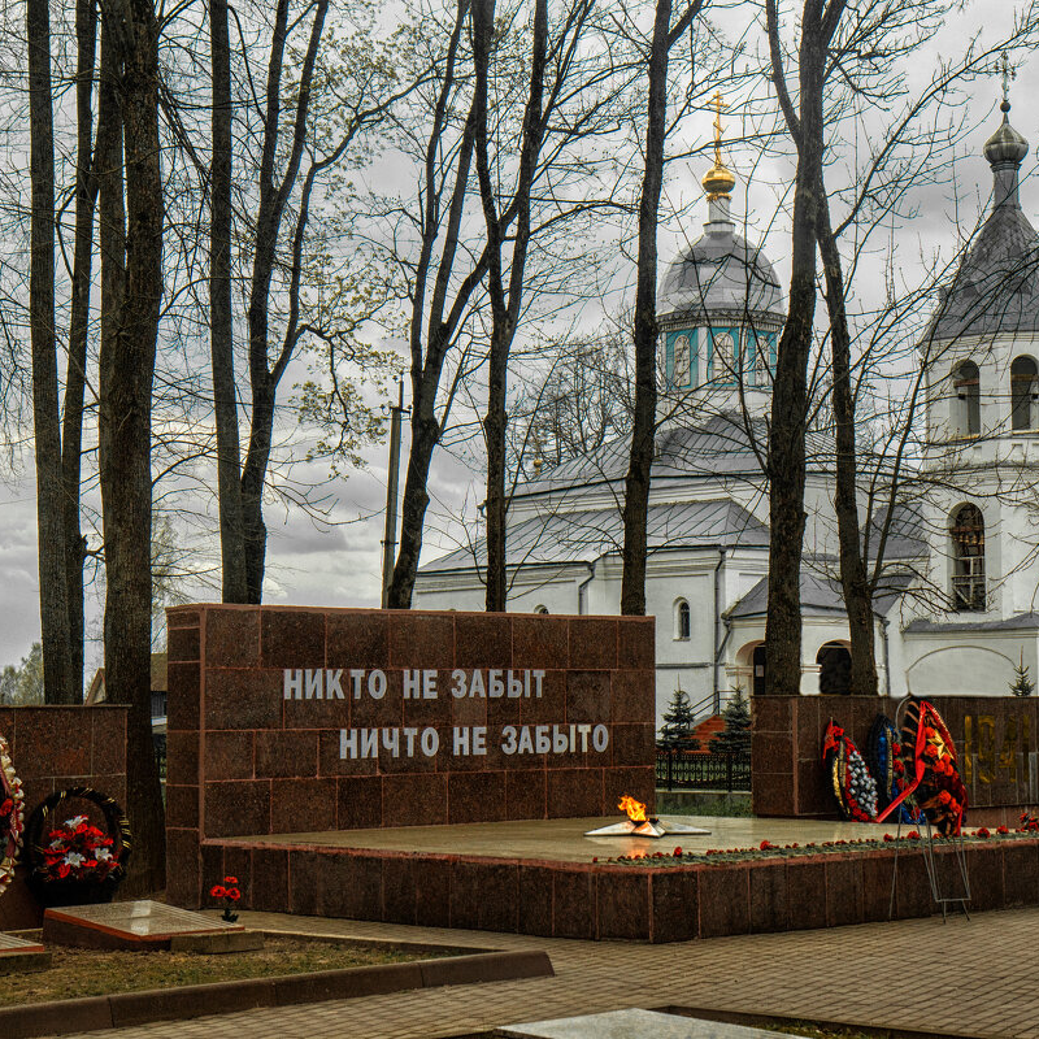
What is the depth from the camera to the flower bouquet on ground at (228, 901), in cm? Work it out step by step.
Edge pixels: (226, 876), (226, 922)
Physical size across the line of sight: about 28.6 cm
Size in pixels = 922 - 876 = 46 px
Focal length: about 1620 px
Depth = focal length * physical size / size in pixels = 1620 * 28.6 / 46 = 1007.2 cm
